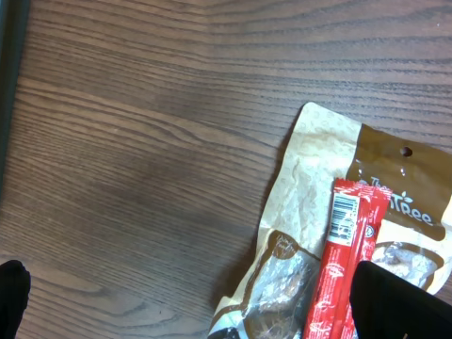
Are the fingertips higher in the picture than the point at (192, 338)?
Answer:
yes
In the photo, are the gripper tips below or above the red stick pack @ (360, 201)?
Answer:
below
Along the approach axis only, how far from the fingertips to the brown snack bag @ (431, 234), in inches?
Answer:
3.7 inches
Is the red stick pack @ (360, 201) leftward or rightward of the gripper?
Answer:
right
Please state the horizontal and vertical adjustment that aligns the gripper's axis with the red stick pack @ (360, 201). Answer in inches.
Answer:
right 4.6 inches / down 1.3 inches
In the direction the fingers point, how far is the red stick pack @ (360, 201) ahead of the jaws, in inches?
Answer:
3.9 inches
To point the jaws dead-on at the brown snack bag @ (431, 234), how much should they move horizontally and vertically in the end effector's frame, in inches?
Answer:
right 6.6 inches / down 2.2 inches
